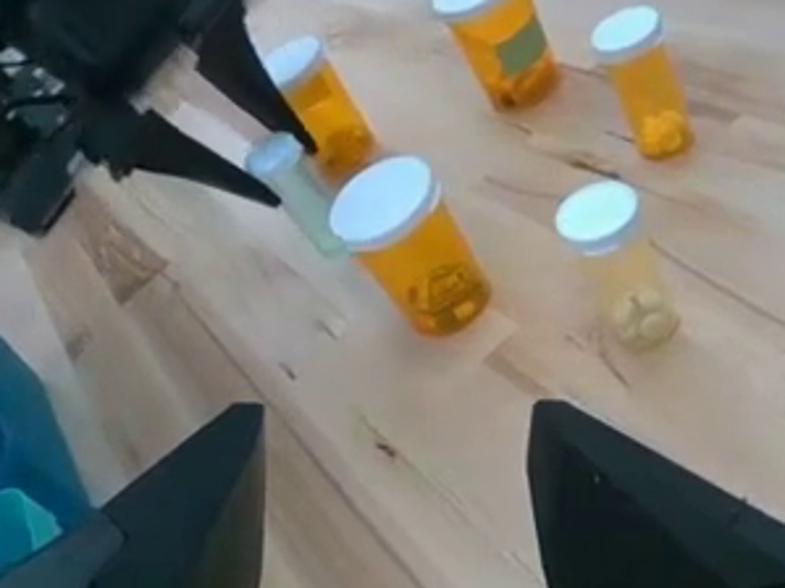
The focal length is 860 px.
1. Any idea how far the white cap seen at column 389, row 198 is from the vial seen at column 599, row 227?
0.088 metres
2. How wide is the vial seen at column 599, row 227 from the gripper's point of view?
0.022 metres
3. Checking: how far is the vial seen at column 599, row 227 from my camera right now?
0.274 metres
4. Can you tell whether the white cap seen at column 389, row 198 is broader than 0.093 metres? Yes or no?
no
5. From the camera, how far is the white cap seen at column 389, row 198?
0.335 metres
